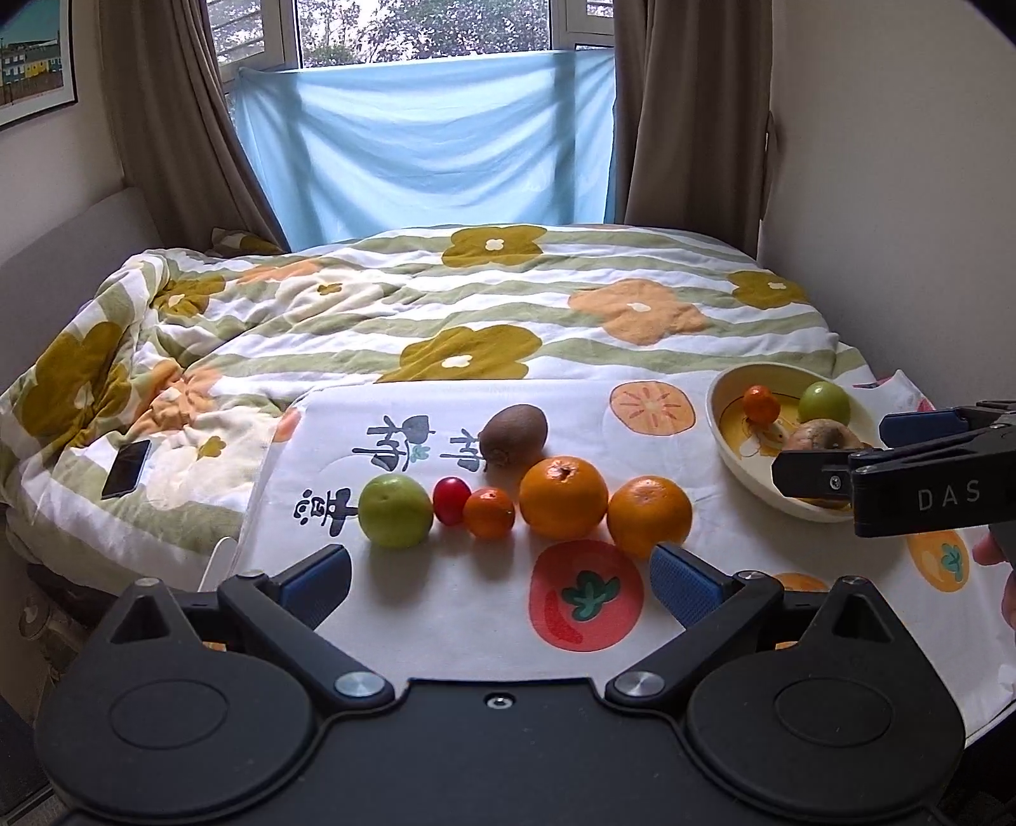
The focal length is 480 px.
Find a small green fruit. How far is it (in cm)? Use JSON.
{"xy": [823, 399], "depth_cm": 35.2}
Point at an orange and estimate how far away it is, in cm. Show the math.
Location: (562, 494)
Opposite edges: (519, 498), (608, 498)
Size in the image = 608 - 519 = 89 px
Physical size ≈ 5.9 cm
Depth = focal length * physical size / size in the image = 480 * 5.9 / 89 = 31.8 cm
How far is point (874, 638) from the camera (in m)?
0.066
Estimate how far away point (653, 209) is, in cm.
137.6
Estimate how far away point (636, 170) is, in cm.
128.9
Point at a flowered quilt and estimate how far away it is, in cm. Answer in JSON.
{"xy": [192, 354], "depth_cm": 89.3}
